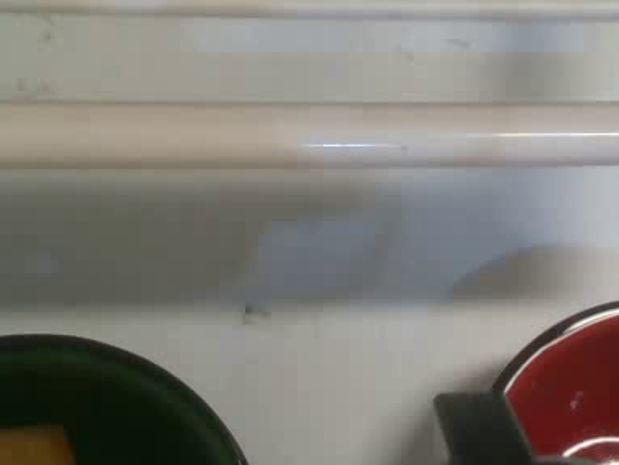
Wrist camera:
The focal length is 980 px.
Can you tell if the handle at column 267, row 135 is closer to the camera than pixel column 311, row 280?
yes
